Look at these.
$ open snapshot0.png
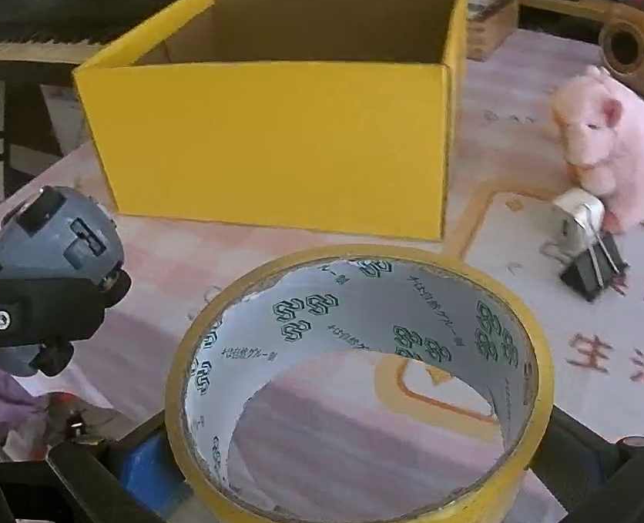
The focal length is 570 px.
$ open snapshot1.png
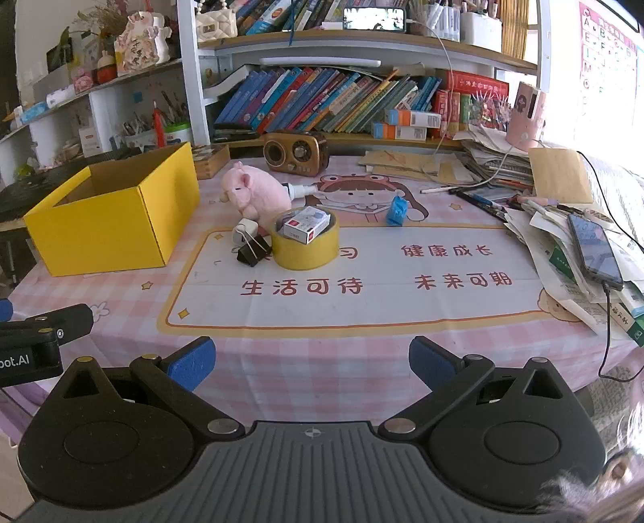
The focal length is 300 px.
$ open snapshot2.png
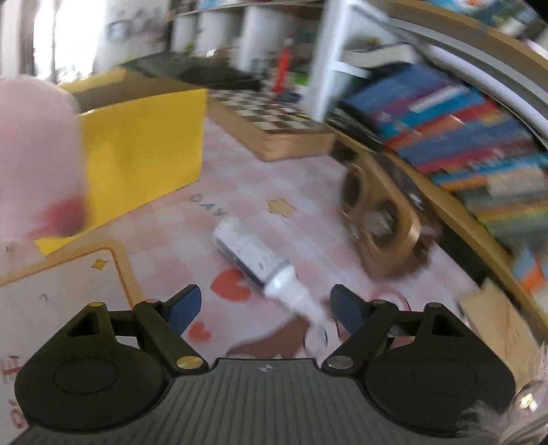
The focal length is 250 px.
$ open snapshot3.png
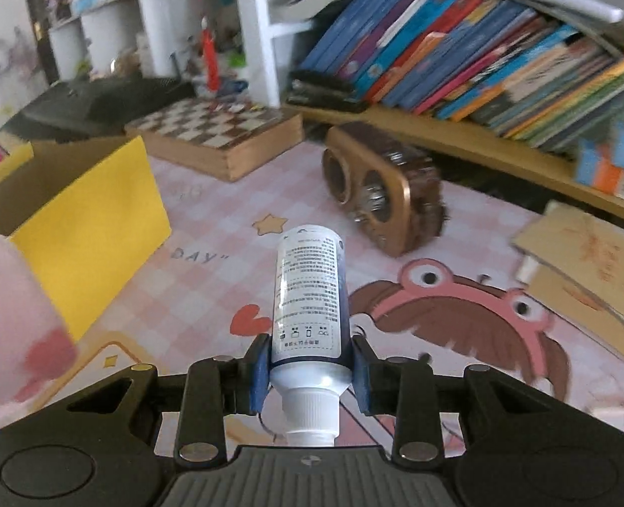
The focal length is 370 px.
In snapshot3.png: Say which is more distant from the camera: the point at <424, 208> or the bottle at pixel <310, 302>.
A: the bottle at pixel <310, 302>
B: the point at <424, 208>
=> B
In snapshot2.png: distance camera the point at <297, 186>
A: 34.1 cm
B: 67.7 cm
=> A
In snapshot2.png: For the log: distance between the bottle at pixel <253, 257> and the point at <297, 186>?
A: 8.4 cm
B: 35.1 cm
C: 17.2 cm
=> C
